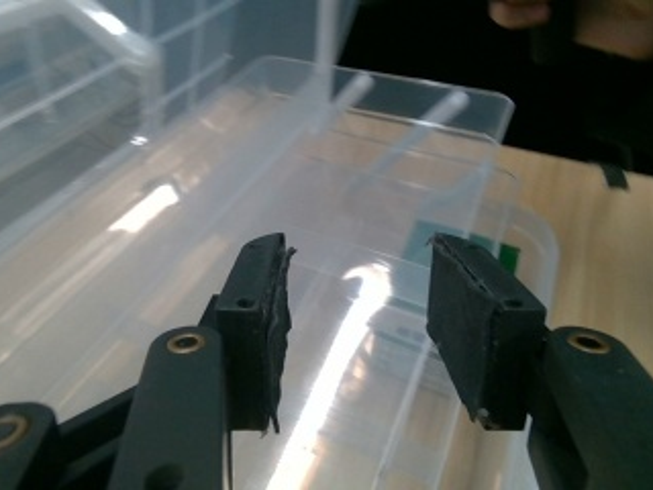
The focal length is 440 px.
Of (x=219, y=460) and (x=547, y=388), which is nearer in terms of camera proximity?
(x=219, y=460)

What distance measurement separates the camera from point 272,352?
0.083 m

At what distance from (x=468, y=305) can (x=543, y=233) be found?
0.320 meters

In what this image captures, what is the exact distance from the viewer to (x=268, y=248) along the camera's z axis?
0.333ft

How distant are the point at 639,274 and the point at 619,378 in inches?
16.02

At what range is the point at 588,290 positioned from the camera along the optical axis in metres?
0.386

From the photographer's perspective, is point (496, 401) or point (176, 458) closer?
point (176, 458)

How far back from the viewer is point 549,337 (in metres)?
0.073

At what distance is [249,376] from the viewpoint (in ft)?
0.254

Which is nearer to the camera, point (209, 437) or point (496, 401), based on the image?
point (209, 437)

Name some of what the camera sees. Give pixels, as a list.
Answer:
- packet [505,254]

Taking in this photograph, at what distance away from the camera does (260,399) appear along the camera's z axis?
3.10 inches

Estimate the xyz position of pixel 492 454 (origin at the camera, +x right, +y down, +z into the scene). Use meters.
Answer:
(0.104, 0.132, 0.280)

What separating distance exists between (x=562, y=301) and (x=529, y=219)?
74mm

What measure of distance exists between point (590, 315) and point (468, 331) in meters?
0.340

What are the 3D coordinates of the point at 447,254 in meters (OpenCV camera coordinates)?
(0.027, 0.002, 0.099)

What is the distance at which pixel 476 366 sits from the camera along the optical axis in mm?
83

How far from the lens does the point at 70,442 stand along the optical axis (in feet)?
0.203
